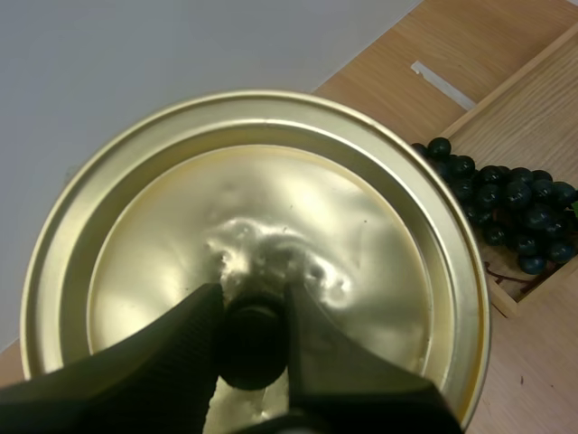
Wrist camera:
Is point <460, 32> set back farther from the camera than point <28, 200>? -> no
How much extra distance from the camera does point <40, 49> have compared with point <536, 270> (cm)? -> Close to 28.8 cm.
Looking at this photo, would you say point <488, 193> is nearer to the camera than point <488, 68>? -> yes
Camera distance of point <518, 51> (cm)? -> It's 37.2 cm away.
What is the direct line distance between point <40, 49> and point <488, 193> (cm)? -> Just about 68.9 cm.
I'm wondering how far point <536, 270> is from point <518, 51>. Measure in cm. -> Straight line: 24.3 cm.
